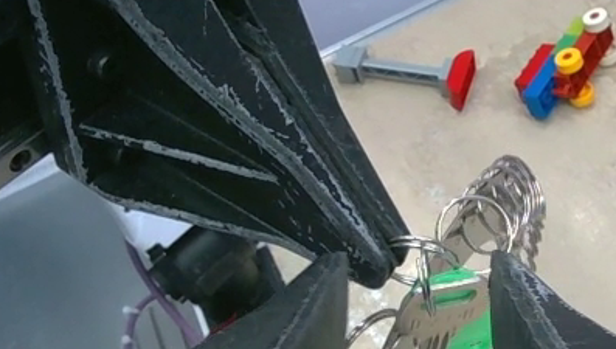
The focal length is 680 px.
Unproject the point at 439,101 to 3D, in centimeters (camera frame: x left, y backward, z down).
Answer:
(-14.9, -74.7, -8.2)

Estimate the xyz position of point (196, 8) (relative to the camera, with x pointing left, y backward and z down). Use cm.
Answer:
(2.1, -13.5, -3.2)

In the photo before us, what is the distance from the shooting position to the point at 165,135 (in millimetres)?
162

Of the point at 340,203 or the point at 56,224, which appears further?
the point at 56,224

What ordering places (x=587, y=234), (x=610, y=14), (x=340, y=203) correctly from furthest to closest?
(x=610, y=14) > (x=587, y=234) > (x=340, y=203)

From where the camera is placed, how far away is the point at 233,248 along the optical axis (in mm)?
563

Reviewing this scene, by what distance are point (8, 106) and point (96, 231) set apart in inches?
24.62

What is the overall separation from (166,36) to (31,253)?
70.6 centimetres

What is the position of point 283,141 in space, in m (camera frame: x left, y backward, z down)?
(0.005, -0.147, -0.007)

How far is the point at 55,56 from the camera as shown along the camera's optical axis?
0.15 m

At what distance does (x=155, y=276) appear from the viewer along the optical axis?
55.6 cm

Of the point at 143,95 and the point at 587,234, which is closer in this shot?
the point at 143,95

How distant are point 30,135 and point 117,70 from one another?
0.092ft

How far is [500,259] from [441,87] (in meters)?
0.64

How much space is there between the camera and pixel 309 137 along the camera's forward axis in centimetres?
15.3

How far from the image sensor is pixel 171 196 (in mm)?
177

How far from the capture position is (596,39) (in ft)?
2.21

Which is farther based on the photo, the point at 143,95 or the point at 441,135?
the point at 441,135

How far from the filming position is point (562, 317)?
9.8 cm

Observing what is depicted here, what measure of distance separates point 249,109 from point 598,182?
1.887ft

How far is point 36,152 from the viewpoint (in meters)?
0.17

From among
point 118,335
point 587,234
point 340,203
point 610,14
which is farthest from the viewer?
point 610,14

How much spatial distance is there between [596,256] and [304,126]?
0.52m
